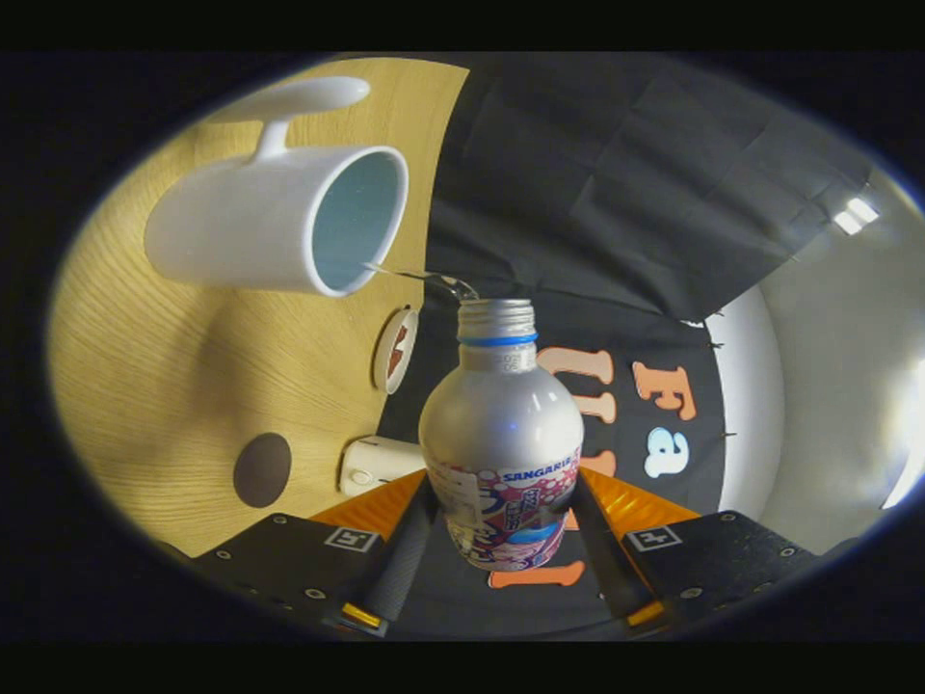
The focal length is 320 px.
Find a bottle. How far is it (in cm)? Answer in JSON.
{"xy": [502, 432], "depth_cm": 9.8}
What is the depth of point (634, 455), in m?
0.894
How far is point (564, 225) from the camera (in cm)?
77.6
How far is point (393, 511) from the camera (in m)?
0.098
